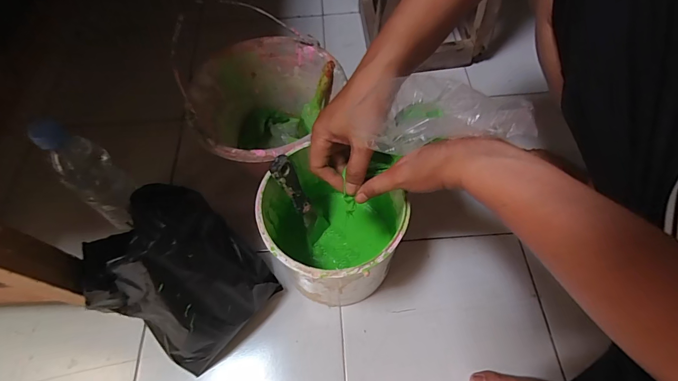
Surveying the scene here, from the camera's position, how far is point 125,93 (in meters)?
1.041

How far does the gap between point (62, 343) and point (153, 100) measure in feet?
2.585

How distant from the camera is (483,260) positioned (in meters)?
0.559

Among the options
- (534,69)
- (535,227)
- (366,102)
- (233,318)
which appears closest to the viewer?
(535,227)

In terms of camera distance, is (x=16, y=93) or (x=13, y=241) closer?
(x=13, y=241)

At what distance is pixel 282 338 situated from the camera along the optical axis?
20.05 inches

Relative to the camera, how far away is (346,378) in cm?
49.3

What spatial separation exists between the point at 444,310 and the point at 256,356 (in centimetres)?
28.3

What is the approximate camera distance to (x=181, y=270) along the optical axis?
0.392 meters

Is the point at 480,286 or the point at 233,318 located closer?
the point at 233,318

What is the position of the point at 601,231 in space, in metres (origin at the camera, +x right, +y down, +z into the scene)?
(0.181, 0.028, 0.245)

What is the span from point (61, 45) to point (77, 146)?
681 mm

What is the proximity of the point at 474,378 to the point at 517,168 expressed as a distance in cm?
32.4

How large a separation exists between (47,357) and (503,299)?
68.3cm

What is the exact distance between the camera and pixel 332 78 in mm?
564

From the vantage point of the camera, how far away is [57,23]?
0.885m

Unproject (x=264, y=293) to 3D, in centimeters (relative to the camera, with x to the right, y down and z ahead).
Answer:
(-10.3, 14.3, 48.2)

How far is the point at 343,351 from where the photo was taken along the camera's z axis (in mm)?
506

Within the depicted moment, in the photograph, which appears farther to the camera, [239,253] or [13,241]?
[239,253]

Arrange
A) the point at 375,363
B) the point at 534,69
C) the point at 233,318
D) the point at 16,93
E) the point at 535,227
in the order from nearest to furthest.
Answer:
the point at 535,227 → the point at 233,318 → the point at 375,363 → the point at 534,69 → the point at 16,93

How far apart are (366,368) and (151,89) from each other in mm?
1011

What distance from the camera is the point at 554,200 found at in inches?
10.47

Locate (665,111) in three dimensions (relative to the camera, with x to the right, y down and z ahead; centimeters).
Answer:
(28.6, -6.9, 31.4)
